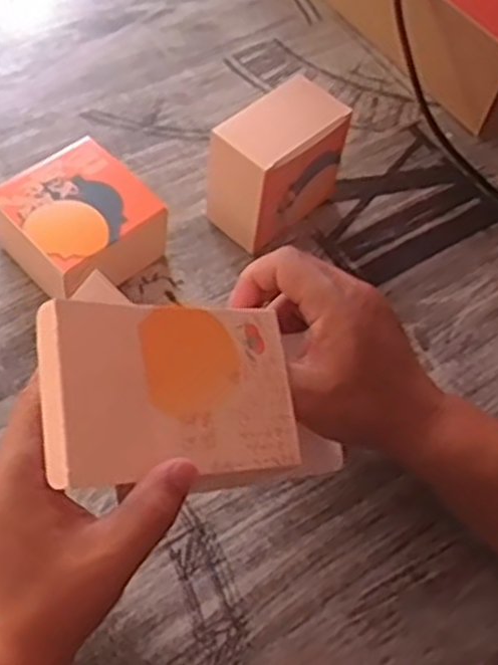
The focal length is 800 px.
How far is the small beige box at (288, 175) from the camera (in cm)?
56.4
